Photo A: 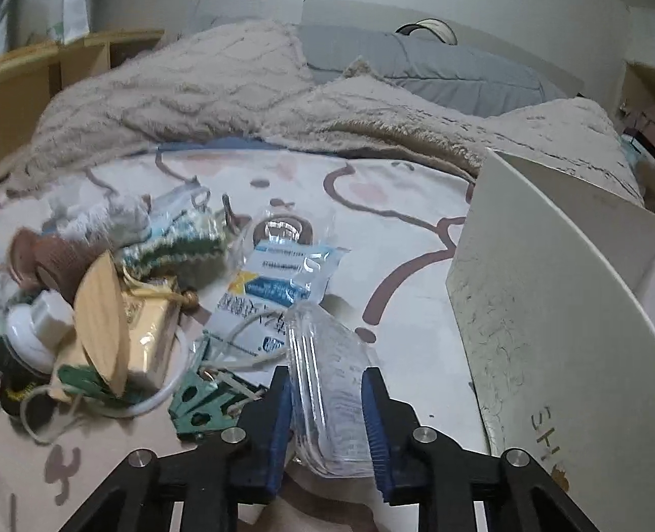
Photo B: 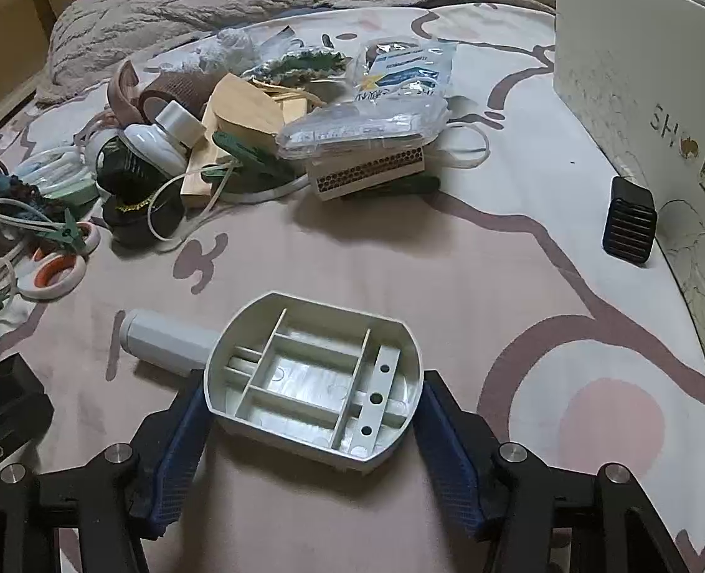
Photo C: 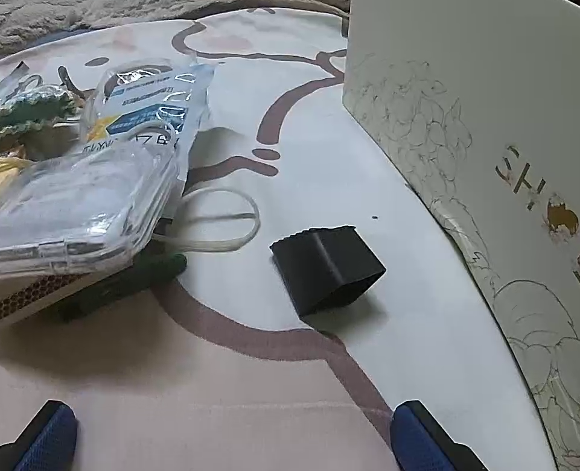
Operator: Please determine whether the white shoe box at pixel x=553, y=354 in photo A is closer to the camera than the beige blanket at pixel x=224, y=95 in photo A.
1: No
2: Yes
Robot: 2
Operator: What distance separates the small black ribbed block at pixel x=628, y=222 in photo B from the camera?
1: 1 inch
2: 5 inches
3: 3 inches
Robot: 2
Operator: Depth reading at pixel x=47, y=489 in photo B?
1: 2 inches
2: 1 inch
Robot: 1
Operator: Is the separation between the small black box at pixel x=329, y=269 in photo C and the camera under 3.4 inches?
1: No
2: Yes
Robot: 1
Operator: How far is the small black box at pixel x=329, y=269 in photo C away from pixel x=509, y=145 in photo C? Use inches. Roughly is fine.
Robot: 3 inches.
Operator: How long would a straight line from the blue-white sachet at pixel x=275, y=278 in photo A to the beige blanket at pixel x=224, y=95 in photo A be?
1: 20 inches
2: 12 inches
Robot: 1
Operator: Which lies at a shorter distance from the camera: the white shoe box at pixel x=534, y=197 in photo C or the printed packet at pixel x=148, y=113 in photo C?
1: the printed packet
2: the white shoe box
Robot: 2
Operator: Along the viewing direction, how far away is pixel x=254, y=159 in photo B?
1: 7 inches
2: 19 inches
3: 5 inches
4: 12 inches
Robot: 1
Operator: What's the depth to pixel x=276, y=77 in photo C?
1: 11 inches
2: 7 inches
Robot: 1
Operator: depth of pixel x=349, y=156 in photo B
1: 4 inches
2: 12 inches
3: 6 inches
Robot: 3
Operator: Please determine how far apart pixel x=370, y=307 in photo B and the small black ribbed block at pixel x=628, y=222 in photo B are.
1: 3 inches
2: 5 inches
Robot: 2
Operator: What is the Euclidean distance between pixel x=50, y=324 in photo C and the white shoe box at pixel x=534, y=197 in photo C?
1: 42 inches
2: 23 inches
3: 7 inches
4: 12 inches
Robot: 3
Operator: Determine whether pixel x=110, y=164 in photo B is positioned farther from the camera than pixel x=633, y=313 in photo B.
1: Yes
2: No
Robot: 1
